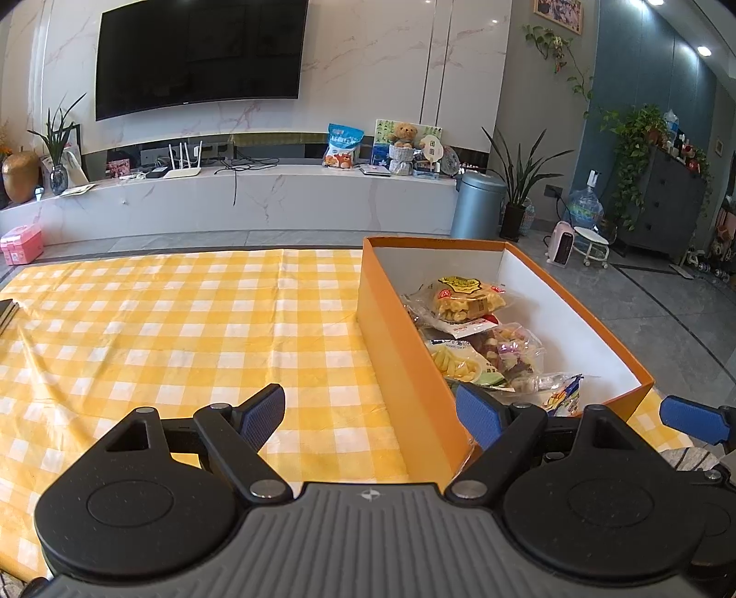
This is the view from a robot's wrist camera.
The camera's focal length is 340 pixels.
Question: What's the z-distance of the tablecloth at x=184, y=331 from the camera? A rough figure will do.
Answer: About 0.38 meters

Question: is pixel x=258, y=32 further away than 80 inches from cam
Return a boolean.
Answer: False

